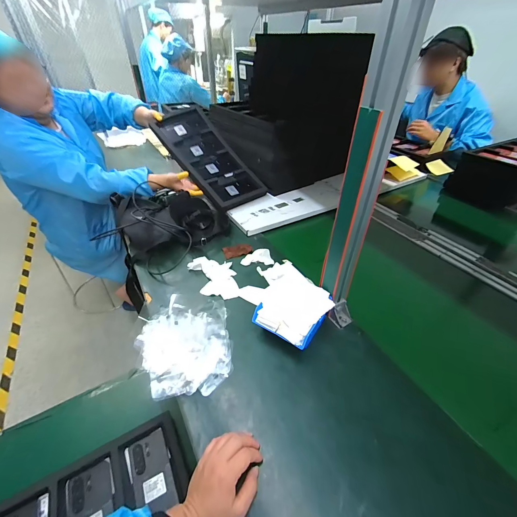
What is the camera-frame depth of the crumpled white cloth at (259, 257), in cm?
74.9
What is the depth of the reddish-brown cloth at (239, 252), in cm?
79.6
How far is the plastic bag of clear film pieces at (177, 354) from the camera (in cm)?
55.2
